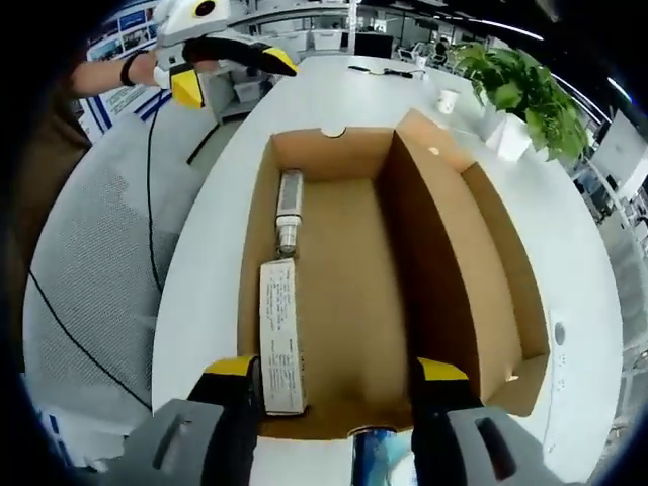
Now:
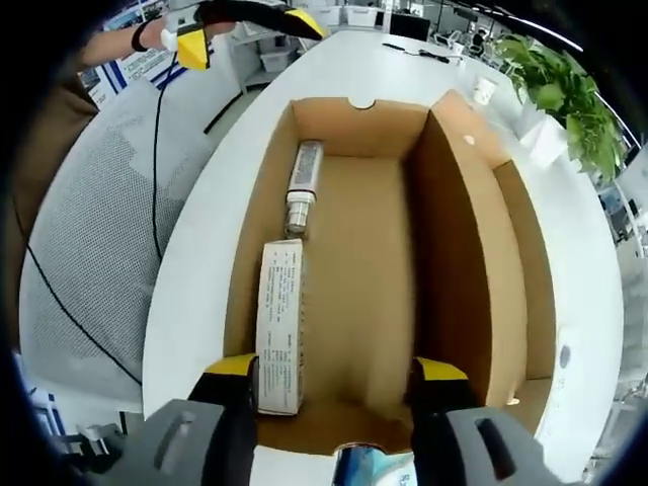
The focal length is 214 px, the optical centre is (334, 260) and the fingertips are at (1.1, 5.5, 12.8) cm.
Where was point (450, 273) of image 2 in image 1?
[428, 274]
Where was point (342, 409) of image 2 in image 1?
[346, 403]
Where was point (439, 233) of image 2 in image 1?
[414, 240]
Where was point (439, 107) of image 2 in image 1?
[403, 127]
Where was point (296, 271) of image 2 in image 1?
[290, 286]
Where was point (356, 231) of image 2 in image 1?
[340, 246]
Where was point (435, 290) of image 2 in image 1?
[418, 290]
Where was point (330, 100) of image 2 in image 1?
[305, 132]
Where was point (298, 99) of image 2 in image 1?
[277, 133]
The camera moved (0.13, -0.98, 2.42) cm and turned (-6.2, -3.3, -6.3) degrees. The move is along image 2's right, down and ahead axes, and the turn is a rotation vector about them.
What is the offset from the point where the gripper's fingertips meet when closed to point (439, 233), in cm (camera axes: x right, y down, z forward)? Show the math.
Match in image 1: (414, 240)
Lens distortion: small
Without the rotation = (414, 240) rotated by (6.2, 3.3, 6.3) degrees = (433, 226)
Disparity in y = 226 − 233 = -7 px, too small to triangulate
Depth by eye ≈ 17.2 cm
Right of the camera ≈ 9.3 cm
Down from the camera ≈ -2.4 cm
Offset = (right, down, depth) − fingertips = (9.3, -2.4, 17.2) − (1.1, 5.5, 12.8) = (8.2, -7.9, 4.4) cm
Between the fingers? no
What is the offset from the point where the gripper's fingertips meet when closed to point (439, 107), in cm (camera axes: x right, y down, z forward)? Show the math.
Match in image 1: (403, 127)
Lens distortion: too large to triangulate
Depth by eye ≈ 16.6 cm
Right of the camera ≈ 11.4 cm
Down from the camera ≈ -16.6 cm
Offset = (right, down, depth) − fingertips = (11.4, -16.6, 16.6) − (1.1, 5.5, 12.8) = (10.3, -22.1, 3.8) cm
Between the fingers? no
